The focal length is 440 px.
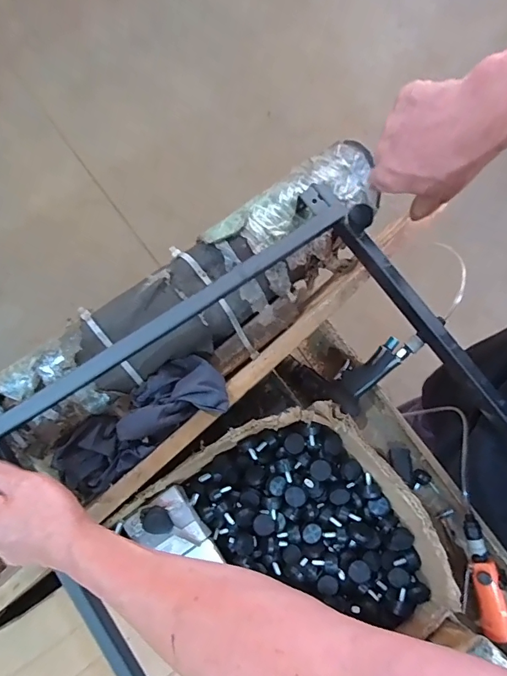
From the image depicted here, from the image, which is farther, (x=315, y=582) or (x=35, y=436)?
(x=315, y=582)

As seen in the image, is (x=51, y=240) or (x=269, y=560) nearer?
(x=269, y=560)

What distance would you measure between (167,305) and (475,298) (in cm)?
139.5

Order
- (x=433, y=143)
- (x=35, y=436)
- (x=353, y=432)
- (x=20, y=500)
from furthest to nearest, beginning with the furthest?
(x=353, y=432)
(x=35, y=436)
(x=433, y=143)
(x=20, y=500)

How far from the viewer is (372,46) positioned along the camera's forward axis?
177.4 centimetres

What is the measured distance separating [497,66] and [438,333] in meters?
0.241

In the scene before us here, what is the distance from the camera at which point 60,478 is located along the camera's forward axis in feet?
1.649

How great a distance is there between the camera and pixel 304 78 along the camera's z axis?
67.79 inches

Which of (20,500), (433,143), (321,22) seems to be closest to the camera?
(20,500)

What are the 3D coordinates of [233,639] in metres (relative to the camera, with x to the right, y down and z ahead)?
(-0.014, 0.208, 0.268)

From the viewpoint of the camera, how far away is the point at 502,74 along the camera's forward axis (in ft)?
1.206

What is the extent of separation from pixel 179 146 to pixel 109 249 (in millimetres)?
481

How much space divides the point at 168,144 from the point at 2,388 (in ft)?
4.871

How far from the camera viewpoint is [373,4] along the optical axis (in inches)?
70.88

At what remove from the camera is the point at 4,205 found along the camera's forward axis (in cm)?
175.5

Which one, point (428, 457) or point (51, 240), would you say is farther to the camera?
point (51, 240)

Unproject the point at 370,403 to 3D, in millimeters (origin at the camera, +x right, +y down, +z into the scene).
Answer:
(202, 120, 742)

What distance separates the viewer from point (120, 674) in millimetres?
375

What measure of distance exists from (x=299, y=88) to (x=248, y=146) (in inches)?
9.96

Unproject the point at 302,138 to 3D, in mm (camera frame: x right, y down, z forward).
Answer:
(180, -696, 1733)

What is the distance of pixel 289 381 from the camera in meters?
0.752

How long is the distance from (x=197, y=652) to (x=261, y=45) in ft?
6.205

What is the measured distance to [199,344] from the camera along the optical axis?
551 millimetres
